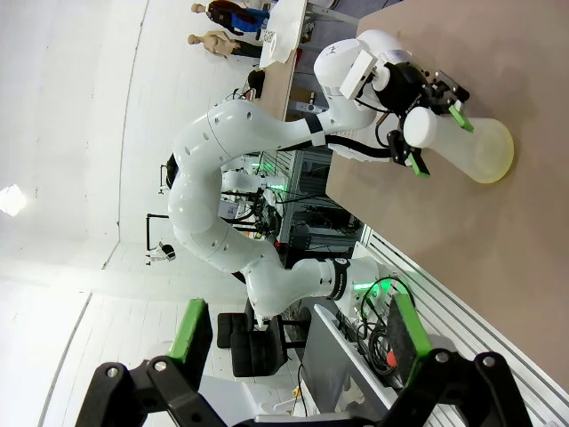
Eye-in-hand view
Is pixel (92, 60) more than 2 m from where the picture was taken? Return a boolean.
True
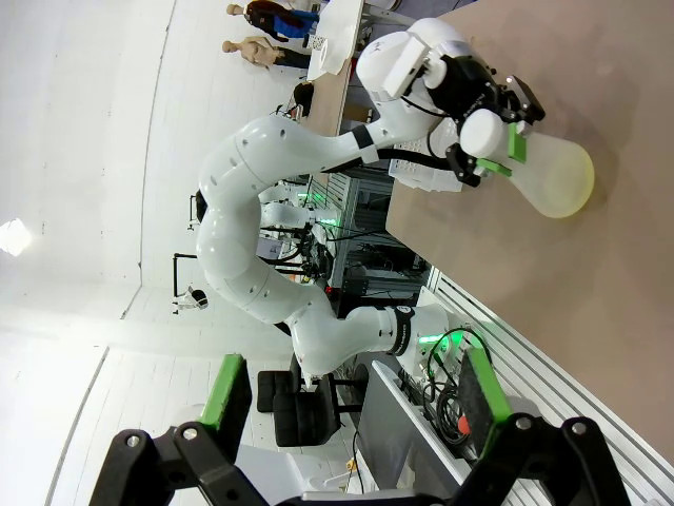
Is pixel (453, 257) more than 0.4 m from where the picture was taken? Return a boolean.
True
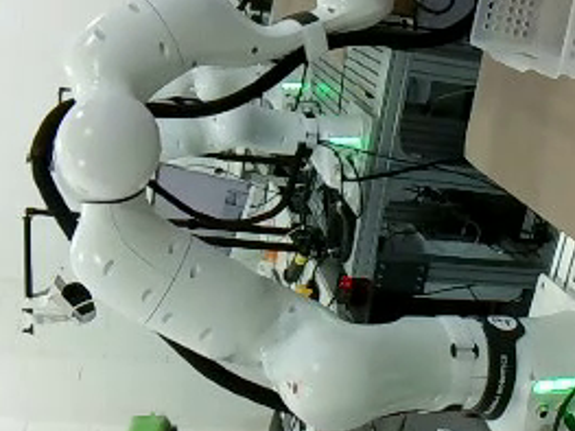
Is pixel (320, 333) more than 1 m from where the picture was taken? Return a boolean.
False
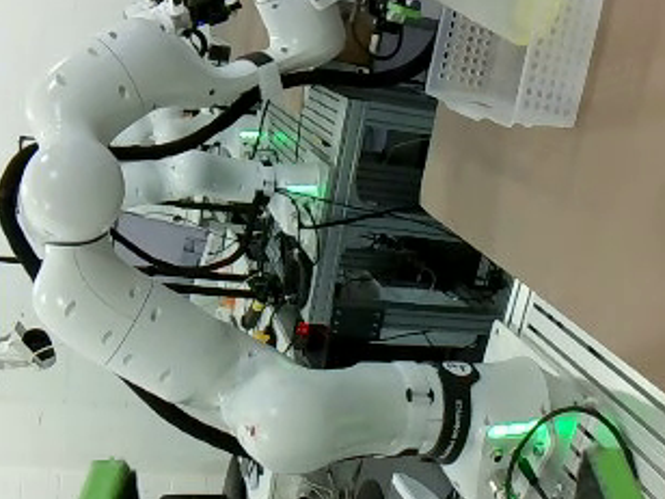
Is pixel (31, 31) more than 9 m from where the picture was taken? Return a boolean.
False
